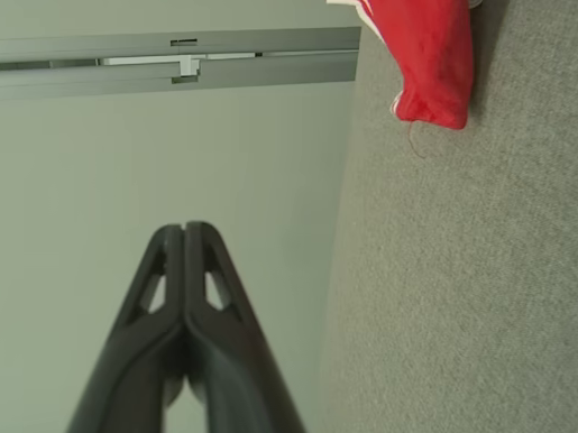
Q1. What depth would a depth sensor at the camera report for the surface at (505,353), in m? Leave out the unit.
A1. 0.205

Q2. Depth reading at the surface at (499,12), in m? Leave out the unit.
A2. 0.192

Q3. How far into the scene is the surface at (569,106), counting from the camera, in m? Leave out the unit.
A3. 0.169

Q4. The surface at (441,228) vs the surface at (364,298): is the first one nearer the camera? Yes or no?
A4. yes

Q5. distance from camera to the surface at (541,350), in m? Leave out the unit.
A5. 0.190

